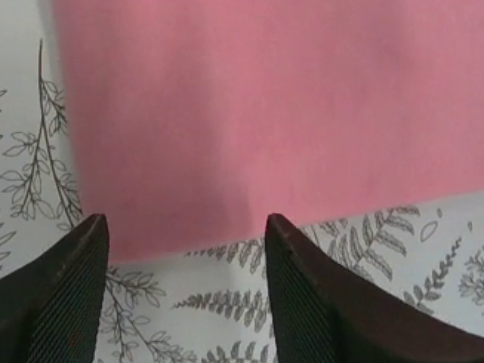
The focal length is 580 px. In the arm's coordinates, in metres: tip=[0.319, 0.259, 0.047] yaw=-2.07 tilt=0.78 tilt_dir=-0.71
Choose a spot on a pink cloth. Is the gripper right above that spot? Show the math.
Pink cloth: at (339, 3)
Where the gripper would land: (167, 205)
Offset right in the image ≈ 0.049 m
Offset up in the image ≈ 0.060 m
Image right, in the arm's axes = (cos(yaw), sin(yaw)) = (cos(-2.07), sin(-2.07)) = (-0.479, -0.878)
Image up, in the arm's axes = (-sin(yaw), cos(yaw)) = (0.878, -0.479)
Move = offset right × image right + offset up × image up = 0.049 × (-0.479, -0.878) + 0.060 × (0.878, -0.479) = (0.029, -0.072) m
Target = tip + move = (0.319, 0.259) + (0.029, -0.072) = (0.348, 0.187) m
Length of the move = √(0.029² + (-0.072)²) = 0.078 m
Lined up (within 0.02 m)? 0.078 ≥ 0.02, so no
